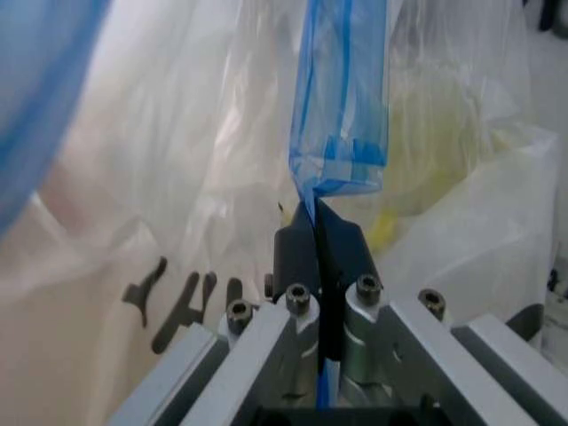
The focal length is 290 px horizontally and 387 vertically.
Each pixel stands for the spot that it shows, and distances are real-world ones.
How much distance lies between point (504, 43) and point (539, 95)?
31 mm

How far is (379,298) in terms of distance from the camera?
3.47 inches

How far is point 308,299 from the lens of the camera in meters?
0.09

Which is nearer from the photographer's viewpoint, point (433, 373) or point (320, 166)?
point (433, 373)

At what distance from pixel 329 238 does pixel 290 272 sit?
2.0cm

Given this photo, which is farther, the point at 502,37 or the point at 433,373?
the point at 502,37

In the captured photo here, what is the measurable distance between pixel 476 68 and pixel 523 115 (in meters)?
0.04

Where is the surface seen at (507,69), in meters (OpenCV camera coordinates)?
(0.137, -0.067, 0.173)

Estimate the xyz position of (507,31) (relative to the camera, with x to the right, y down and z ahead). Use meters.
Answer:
(0.132, -0.081, 0.166)

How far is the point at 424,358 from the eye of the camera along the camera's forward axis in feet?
0.21

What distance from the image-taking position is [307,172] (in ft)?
0.42

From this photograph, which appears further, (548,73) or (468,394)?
(548,73)

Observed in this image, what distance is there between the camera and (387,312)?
0.08m

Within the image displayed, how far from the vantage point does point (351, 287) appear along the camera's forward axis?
91mm

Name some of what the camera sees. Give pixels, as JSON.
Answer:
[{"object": "bag", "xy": [343, 116]}]

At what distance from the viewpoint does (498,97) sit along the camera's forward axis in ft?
0.59

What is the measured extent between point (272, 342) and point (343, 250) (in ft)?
0.15

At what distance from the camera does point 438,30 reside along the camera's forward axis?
18.3 cm
